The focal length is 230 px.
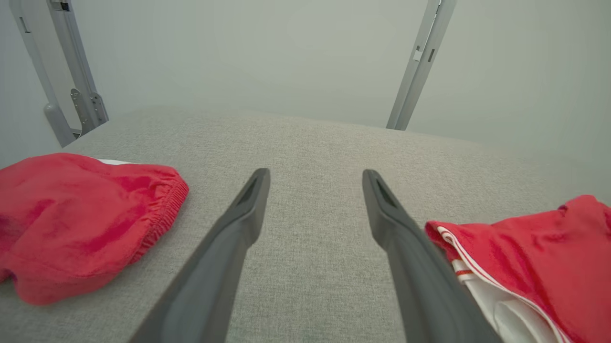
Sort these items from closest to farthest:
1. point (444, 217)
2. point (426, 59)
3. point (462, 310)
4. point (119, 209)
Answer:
point (462, 310)
point (119, 209)
point (444, 217)
point (426, 59)

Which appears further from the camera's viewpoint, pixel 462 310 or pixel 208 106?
pixel 208 106

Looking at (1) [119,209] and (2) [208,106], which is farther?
(2) [208,106]

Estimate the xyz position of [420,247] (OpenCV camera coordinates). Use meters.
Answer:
(0.034, 0.025, 0.068)

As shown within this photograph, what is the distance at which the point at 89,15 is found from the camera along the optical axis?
2.047ft

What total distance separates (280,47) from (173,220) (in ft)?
1.975

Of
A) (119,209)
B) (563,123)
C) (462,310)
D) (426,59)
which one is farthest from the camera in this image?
(563,123)

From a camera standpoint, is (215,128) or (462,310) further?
(215,128)

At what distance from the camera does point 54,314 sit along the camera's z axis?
14.7 centimetres

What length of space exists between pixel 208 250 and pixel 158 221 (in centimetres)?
14.9

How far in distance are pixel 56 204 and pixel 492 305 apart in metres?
0.341

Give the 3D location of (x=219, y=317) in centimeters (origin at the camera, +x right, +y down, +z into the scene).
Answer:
(-2.3, 4.1, 6.1)

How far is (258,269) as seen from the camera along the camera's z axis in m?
0.193

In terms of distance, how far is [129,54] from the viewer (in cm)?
68.3

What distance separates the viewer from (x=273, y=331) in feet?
0.531

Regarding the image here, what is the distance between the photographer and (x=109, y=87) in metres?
0.742

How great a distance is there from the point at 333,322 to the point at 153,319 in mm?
155

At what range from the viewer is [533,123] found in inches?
29.83

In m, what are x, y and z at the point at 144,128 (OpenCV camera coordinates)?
(-0.251, -0.055, 0.358)

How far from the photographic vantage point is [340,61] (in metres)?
0.678

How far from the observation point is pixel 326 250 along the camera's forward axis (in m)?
0.213

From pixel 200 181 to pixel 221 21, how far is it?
563 millimetres

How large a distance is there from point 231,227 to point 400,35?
0.735 metres
